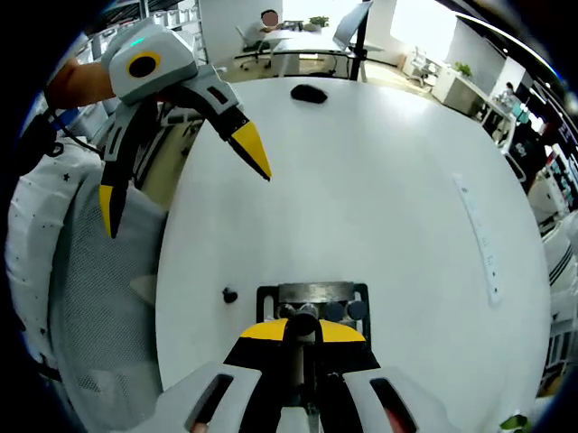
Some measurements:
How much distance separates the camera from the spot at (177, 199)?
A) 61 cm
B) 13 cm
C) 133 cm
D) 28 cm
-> D)
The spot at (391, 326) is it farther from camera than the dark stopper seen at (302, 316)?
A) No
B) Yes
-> B)
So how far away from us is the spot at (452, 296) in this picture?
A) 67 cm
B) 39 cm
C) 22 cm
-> C)
